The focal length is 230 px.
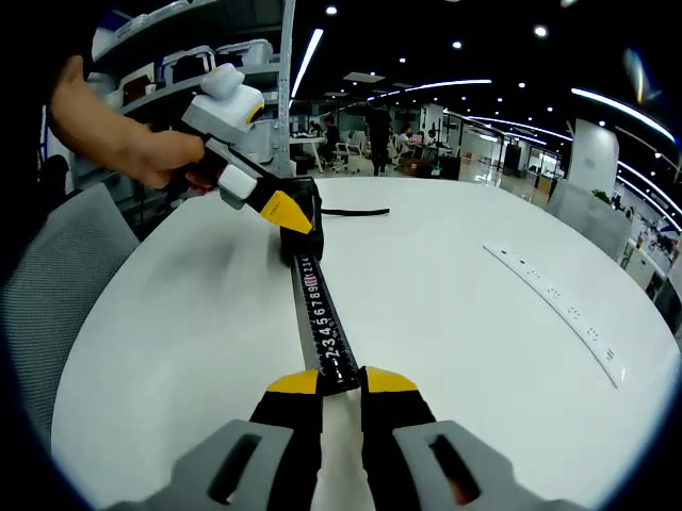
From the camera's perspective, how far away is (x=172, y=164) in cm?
14.0

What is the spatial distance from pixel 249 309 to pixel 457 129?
20.932 feet

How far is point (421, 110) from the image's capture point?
4.76 m

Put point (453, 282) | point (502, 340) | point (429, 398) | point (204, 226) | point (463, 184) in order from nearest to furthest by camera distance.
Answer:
point (429, 398)
point (502, 340)
point (453, 282)
point (204, 226)
point (463, 184)

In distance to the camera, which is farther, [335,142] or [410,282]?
[335,142]

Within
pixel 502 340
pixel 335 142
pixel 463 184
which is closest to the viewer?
pixel 502 340

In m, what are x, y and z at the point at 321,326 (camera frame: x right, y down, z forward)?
(-0.015, 0.042, 0.148)

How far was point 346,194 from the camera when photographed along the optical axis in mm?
475

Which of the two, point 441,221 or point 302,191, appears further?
point 441,221

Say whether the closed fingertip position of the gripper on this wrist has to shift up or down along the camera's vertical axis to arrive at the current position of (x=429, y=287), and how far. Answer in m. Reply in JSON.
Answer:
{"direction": "up", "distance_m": 0.037}

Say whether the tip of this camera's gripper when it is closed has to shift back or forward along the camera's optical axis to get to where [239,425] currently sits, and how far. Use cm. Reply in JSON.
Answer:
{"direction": "back", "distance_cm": 7.2}

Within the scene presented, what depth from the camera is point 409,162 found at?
14.318 ft

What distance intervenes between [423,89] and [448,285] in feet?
21.79

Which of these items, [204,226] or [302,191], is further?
[204,226]

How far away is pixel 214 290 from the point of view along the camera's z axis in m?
0.20

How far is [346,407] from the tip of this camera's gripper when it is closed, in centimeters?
2.7

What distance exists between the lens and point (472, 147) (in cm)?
449.4

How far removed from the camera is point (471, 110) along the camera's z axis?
4.44 m

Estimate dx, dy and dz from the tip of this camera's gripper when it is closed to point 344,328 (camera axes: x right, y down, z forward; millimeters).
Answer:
(-4, -11, 47)

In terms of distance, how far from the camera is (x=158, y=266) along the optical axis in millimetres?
234

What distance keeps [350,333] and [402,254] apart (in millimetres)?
136

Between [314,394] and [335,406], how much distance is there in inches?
2.06

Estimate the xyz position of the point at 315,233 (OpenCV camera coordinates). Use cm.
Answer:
(-2.9, -3.0, 22.5)

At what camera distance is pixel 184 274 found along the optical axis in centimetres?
22.2

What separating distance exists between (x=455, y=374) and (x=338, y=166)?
4885 millimetres

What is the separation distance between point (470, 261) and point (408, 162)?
4.81m

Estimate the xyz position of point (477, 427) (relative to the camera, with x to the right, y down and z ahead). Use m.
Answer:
(0.085, 0.105, 0.096)
